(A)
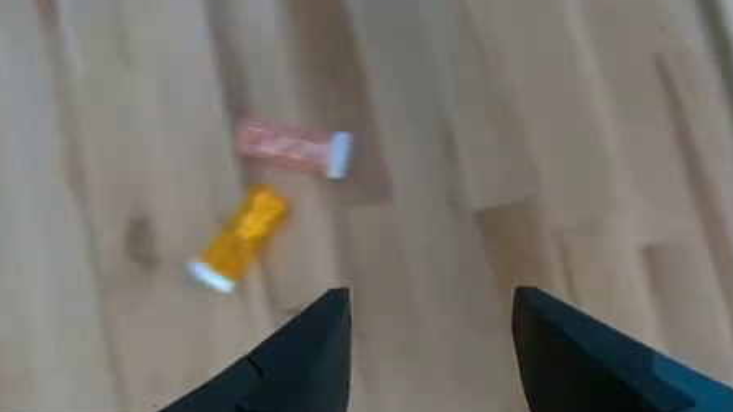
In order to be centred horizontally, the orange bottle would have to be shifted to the right.
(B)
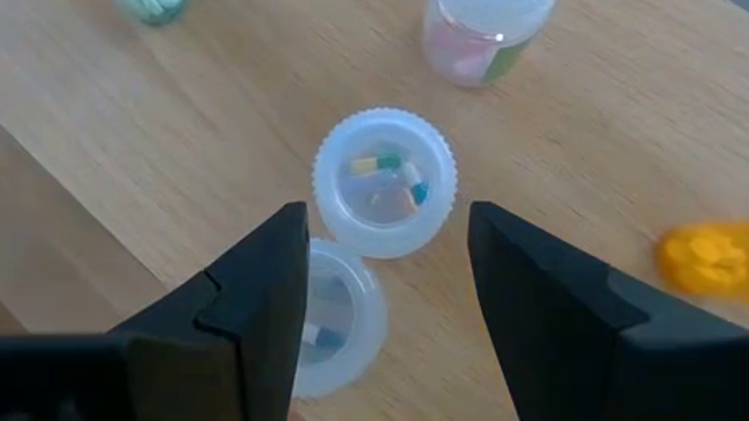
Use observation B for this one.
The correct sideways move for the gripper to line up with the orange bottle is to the right.
